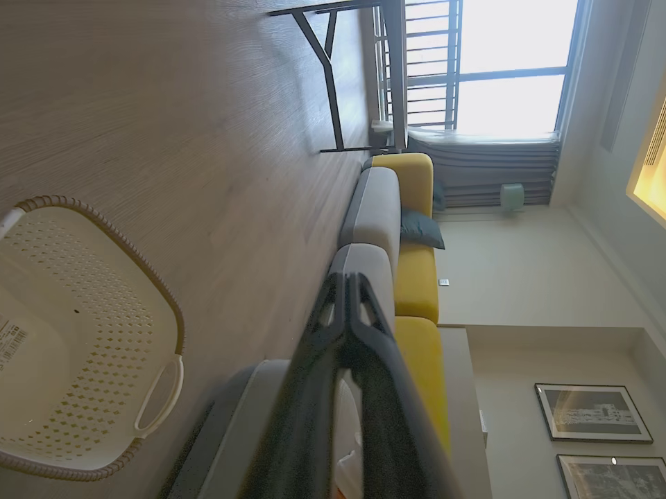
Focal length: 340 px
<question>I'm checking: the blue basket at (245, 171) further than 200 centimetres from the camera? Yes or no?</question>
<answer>The camera can't see the blue basket from here.</answer>
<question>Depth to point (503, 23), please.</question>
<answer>312 centimetres.</answer>
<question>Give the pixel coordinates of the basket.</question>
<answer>(89, 297)</answer>
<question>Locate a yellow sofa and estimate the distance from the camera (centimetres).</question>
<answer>(416, 291), 247 centimetres</answer>
